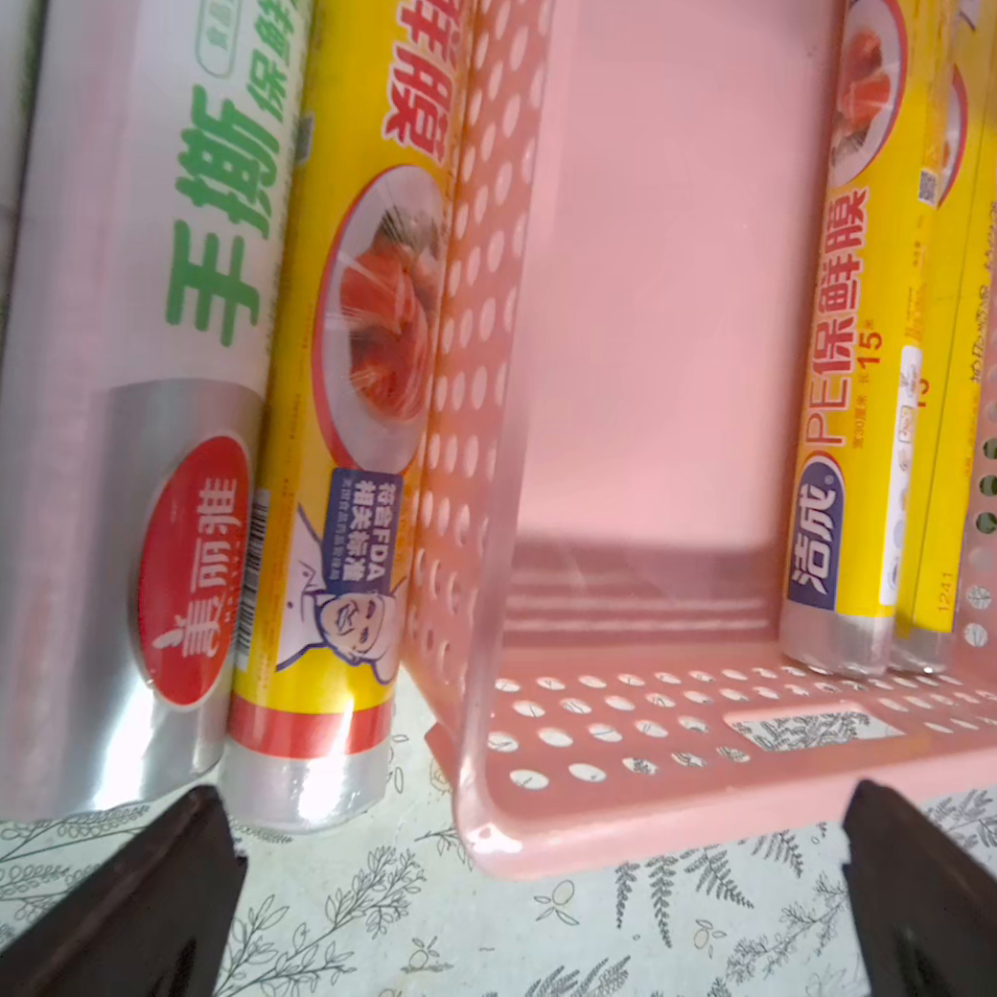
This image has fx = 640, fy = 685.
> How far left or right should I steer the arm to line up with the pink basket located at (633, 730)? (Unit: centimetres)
2.0 cm to the right
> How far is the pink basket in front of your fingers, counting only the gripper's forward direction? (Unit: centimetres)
5.2 cm
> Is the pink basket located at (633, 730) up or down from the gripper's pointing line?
down
